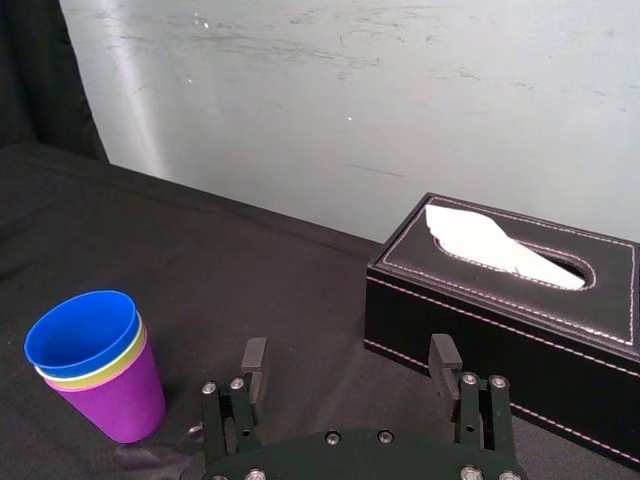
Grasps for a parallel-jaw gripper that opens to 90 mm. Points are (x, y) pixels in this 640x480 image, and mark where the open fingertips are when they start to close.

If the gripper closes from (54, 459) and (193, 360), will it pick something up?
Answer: No

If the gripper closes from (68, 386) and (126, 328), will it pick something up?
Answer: No

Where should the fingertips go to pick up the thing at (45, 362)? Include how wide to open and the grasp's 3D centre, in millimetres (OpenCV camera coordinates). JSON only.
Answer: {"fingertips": [[29, 396], [160, 321]], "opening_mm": 85, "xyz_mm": [-149, 73, 260]}

